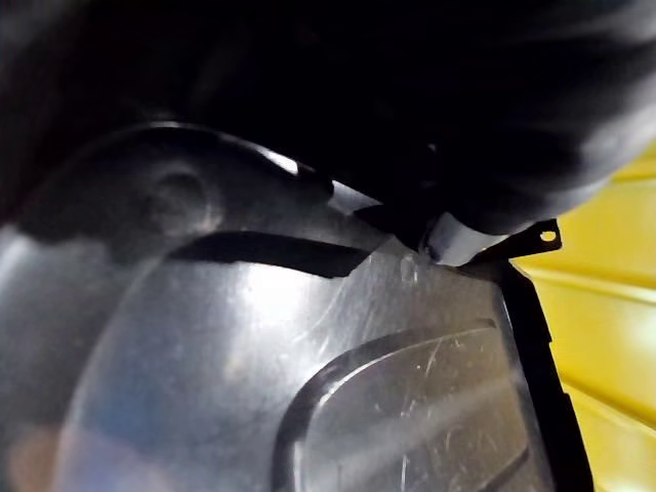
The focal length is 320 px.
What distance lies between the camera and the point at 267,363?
90 millimetres

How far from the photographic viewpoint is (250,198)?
0.303 ft

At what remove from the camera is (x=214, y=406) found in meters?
0.08

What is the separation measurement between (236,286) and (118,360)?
0.100ft

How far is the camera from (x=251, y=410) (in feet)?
0.28

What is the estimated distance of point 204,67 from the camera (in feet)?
0.25

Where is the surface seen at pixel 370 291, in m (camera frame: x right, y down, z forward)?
(0.013, 0.010, 0.113)

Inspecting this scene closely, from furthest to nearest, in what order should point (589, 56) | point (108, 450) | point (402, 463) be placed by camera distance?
point (402, 463), point (108, 450), point (589, 56)

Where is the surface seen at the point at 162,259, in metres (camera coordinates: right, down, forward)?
(-0.042, -0.001, 0.079)

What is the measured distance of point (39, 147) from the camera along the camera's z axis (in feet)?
0.22

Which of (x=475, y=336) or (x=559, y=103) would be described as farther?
(x=475, y=336)

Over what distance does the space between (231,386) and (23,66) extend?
0.10m

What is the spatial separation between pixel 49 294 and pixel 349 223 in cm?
7.9

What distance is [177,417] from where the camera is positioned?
0.245ft

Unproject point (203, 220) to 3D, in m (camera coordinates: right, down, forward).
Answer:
(-0.034, -0.011, 0.085)

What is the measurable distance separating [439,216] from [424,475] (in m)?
0.10

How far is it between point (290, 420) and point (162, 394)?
36mm

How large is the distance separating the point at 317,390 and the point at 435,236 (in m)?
0.06

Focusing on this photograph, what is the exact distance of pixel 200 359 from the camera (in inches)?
3.14

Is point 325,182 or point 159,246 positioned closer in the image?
point 159,246

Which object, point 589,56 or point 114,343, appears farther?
point 114,343

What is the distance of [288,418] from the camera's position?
0.09m

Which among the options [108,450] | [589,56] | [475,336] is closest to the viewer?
[589,56]
